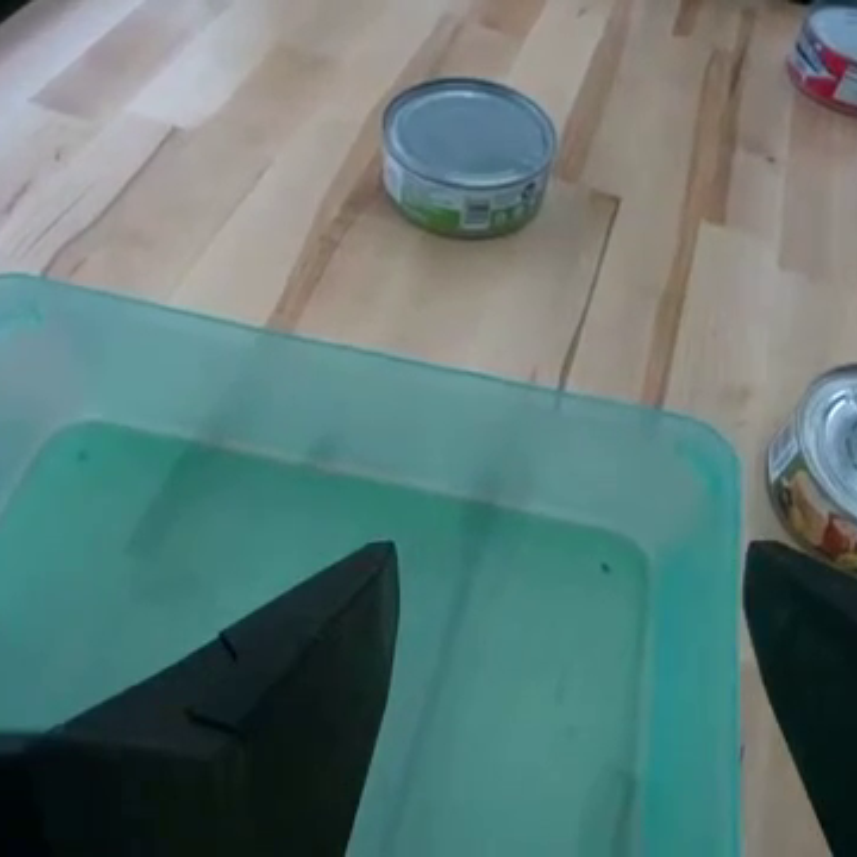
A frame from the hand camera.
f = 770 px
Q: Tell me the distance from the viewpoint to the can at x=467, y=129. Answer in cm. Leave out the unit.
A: 37.5
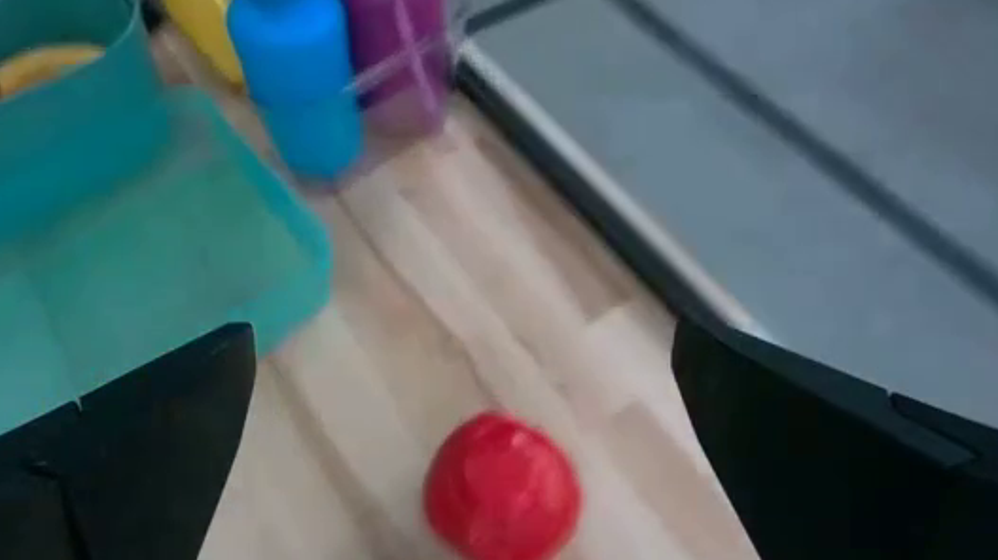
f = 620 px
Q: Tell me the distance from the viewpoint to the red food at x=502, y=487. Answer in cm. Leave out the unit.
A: 28.5
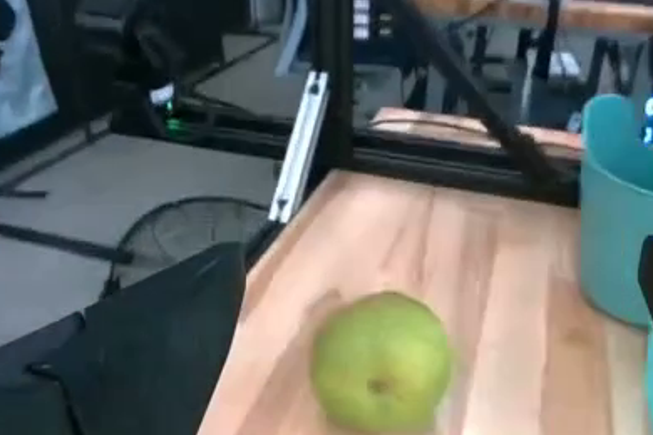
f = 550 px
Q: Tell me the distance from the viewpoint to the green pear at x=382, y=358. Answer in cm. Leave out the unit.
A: 28.6
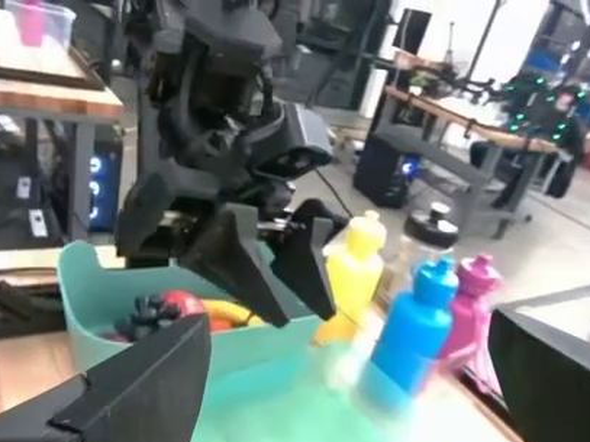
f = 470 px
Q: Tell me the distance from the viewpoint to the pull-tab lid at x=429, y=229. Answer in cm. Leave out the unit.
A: 57.0
